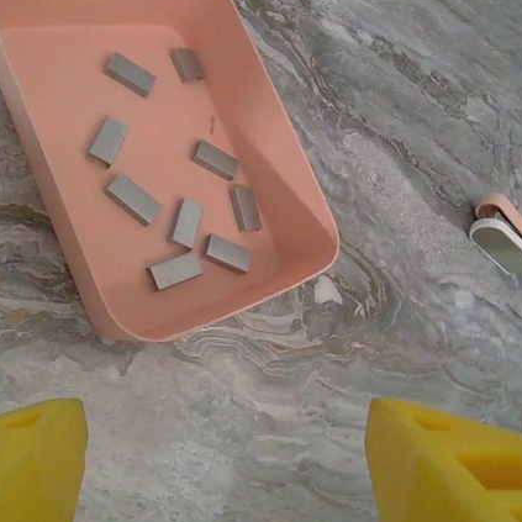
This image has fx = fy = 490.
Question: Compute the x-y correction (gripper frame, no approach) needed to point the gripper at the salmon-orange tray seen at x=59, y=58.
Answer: 8.6cm to the left; 5.1cm up

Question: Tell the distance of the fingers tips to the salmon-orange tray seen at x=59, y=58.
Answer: About 22.1cm

